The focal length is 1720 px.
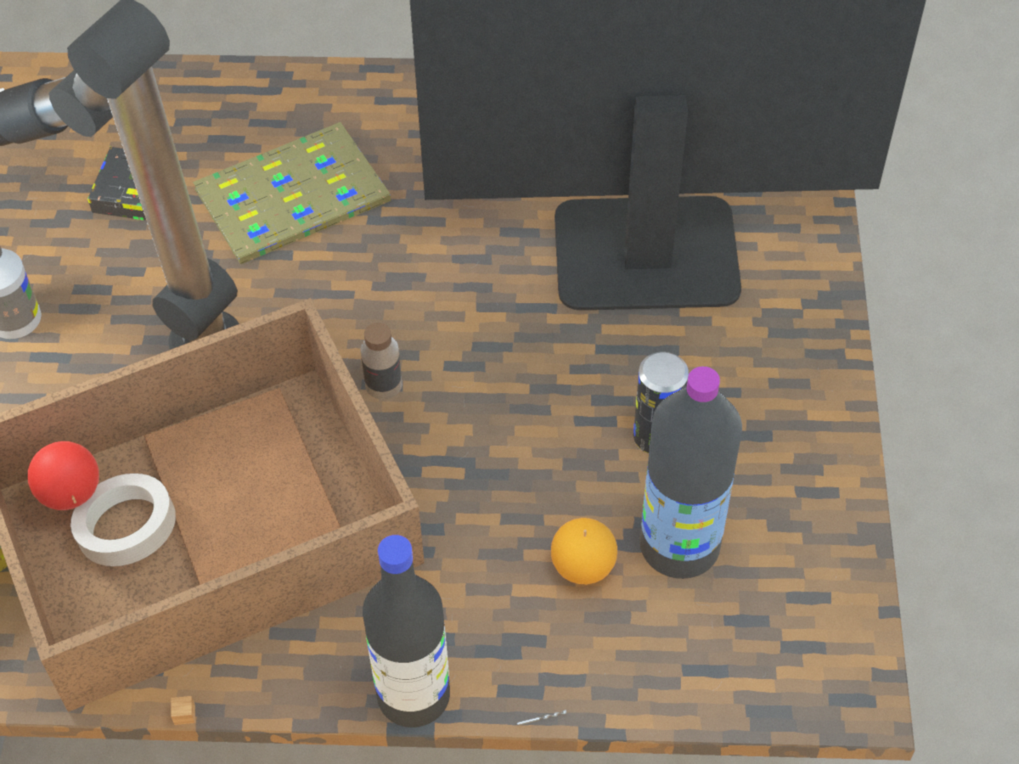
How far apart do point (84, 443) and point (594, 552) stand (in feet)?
1.93

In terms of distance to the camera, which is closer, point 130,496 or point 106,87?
point 106,87

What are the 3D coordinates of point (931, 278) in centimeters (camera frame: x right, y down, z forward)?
(80.1, -19.6, 327.5)

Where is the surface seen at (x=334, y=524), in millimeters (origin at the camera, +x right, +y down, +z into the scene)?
(-189, 154, 1867)

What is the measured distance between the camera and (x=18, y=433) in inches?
73.19

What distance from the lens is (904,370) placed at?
10.347 ft

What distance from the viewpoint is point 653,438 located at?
5.537 feet

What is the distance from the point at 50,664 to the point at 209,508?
0.27 metres

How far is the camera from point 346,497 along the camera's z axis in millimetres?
1911

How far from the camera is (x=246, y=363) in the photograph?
194.4 cm

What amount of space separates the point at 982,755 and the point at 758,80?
53.11 inches

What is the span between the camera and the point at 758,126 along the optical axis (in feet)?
6.30

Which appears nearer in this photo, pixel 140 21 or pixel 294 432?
pixel 140 21

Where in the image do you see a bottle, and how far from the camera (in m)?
(380, 362), 1.931 m

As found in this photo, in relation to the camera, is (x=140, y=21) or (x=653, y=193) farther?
(x=653, y=193)

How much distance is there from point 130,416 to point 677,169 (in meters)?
0.67

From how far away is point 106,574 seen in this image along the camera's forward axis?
185.9 centimetres

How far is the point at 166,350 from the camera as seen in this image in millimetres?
2033
